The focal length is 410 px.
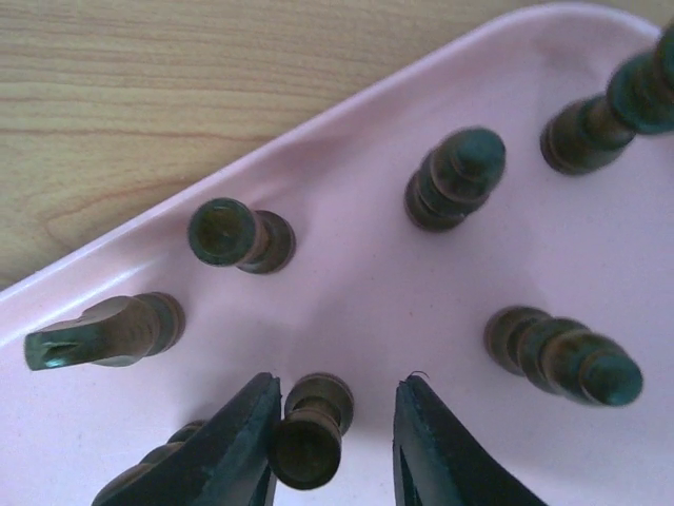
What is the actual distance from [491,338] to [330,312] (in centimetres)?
4.0

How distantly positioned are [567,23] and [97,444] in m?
0.160

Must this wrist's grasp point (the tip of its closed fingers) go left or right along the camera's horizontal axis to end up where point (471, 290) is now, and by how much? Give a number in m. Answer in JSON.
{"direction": "right", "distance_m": 0.033}

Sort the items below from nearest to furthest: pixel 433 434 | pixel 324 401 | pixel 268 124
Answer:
pixel 433 434
pixel 324 401
pixel 268 124

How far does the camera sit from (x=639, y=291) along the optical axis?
9.9cm

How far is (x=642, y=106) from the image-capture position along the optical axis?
6.8cm

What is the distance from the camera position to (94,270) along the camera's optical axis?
0.108 metres

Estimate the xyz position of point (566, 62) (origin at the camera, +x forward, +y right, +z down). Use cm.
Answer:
(10.2, 5.7, -4.7)

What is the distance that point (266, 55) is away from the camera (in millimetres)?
115

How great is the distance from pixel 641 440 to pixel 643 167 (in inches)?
2.60

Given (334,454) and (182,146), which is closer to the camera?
(334,454)

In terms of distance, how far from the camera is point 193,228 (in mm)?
80

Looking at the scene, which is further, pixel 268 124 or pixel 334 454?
pixel 268 124

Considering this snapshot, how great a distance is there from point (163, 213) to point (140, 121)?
0.035 meters

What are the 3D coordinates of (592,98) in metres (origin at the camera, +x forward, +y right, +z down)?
(0.085, 0.053, -0.032)

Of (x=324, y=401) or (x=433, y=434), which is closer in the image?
(x=433, y=434)

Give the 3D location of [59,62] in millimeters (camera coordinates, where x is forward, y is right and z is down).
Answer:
(122, -83, -57)

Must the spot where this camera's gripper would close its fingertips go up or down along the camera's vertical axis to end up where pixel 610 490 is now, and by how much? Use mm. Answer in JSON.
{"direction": "down", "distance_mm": 23}

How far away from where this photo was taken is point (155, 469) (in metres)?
0.056

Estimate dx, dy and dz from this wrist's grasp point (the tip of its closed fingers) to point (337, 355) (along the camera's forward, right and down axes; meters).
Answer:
(0.011, -0.001, -0.007)

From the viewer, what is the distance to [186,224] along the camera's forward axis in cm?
10.8

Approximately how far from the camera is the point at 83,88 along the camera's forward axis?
0.121 m

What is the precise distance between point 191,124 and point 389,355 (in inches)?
3.29

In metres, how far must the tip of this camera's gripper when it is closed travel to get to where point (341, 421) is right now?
0.007

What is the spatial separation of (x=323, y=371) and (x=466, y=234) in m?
0.050

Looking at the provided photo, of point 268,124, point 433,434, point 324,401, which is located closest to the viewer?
point 433,434

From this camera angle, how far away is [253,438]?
7.3 cm
